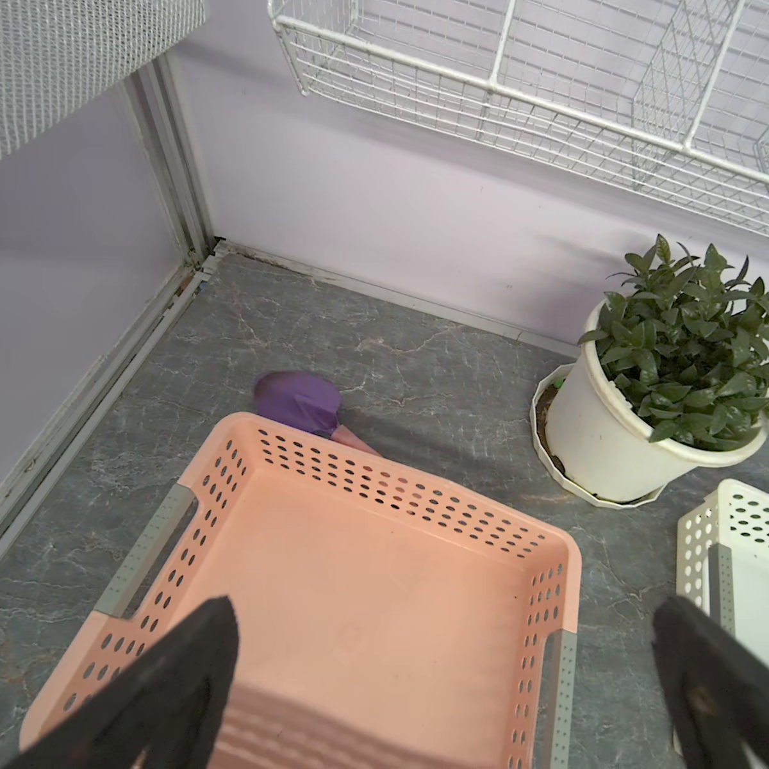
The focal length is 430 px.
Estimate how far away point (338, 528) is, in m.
0.39
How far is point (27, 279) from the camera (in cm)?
37.1
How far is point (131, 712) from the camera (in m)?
0.07
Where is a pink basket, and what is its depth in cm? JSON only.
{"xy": [382, 480], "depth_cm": 36.3}
